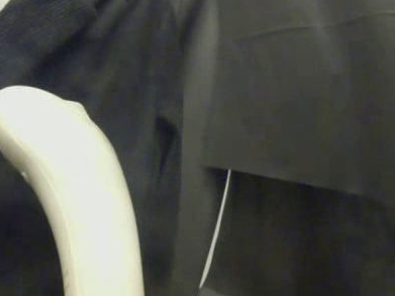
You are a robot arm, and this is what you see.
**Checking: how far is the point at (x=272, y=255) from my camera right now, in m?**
0.725 meters

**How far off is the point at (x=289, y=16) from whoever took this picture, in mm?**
725 millimeters

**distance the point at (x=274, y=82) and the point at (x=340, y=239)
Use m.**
0.422 meters

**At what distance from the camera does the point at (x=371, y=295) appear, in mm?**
509 millimeters

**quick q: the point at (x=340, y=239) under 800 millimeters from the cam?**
Yes

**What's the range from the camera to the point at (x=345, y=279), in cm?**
57.3 centimeters

